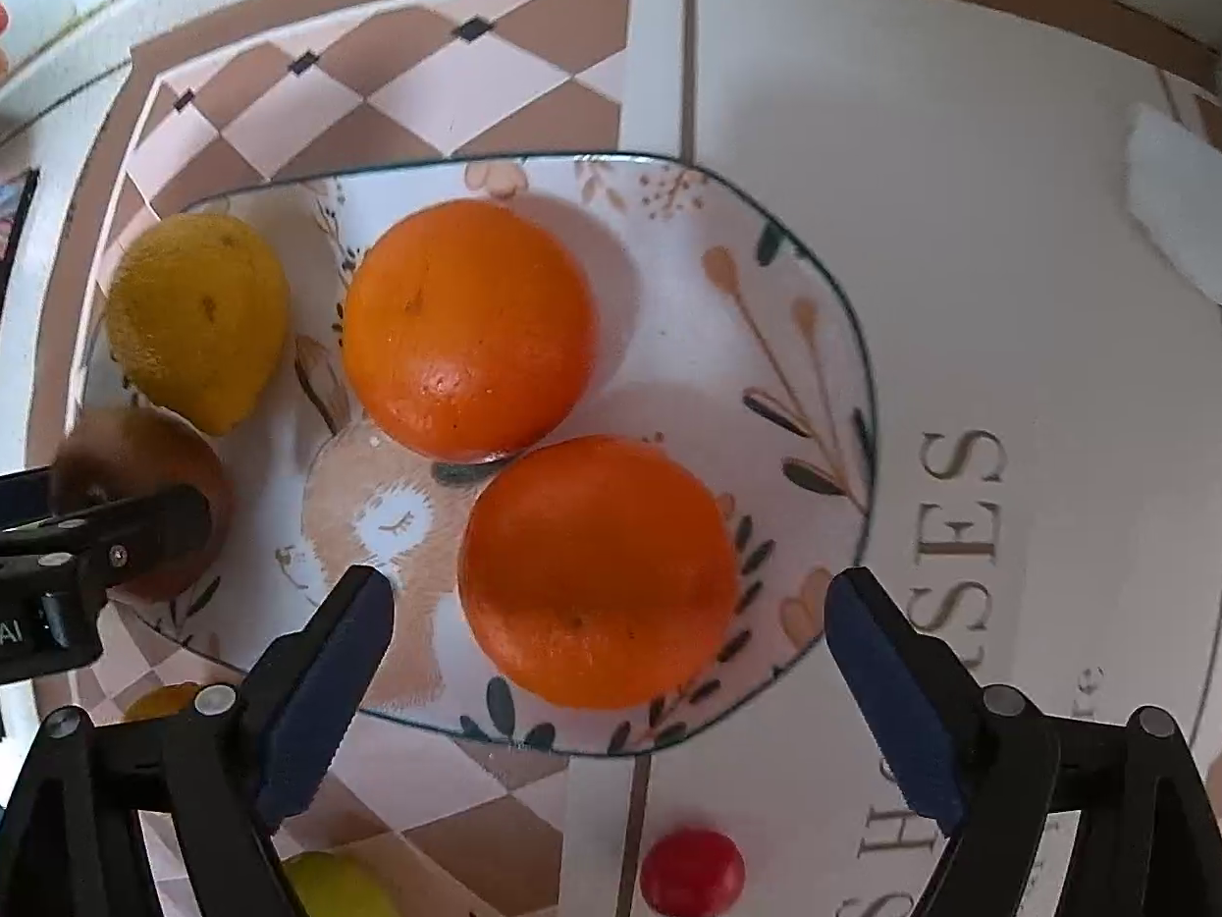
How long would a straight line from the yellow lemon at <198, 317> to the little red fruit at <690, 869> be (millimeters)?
203 mm
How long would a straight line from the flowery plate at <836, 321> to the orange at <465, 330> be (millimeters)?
87 mm
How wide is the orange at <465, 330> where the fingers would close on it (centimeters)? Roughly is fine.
6 cm
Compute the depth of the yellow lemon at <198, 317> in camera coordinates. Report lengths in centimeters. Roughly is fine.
13 cm
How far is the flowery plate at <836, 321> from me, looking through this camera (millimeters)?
139 mm
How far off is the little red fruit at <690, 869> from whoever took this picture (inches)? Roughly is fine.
5 in
